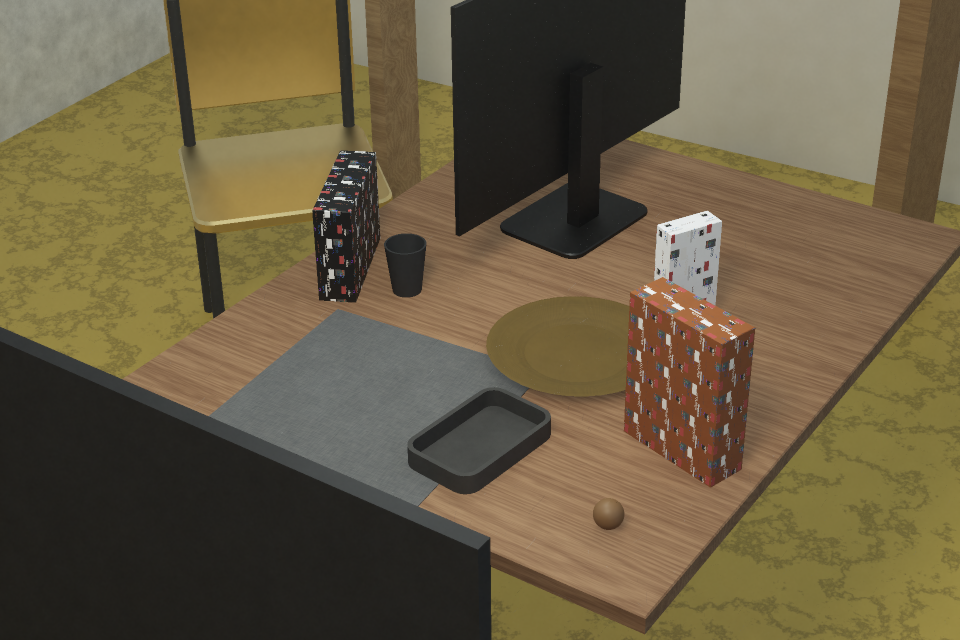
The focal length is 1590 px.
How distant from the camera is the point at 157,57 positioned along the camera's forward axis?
17.516 feet

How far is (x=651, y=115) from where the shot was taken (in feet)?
9.044

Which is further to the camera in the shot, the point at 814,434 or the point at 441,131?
the point at 441,131

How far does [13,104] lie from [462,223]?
2.806m

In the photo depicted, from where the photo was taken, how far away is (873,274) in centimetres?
252.9

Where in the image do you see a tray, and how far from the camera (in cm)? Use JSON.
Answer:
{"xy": [479, 440], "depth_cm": 216.2}

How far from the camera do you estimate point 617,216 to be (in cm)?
267.9

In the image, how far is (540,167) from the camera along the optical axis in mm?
2545

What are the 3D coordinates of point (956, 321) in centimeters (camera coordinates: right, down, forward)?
(117.0, 0.4, 390.9)

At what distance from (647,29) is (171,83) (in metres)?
2.841

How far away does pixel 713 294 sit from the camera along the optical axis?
239.5 cm

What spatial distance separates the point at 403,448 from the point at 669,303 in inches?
16.30

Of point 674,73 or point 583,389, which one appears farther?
point 674,73

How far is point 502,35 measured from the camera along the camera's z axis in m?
2.348

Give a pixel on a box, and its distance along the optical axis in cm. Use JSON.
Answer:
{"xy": [346, 226], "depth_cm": 240.2}

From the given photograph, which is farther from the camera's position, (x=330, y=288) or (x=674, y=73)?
(x=674, y=73)

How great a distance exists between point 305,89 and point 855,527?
160.2 cm

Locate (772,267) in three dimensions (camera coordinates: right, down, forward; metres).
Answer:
(0.469, -0.084, 2.551)

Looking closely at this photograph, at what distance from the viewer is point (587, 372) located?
2.296 m
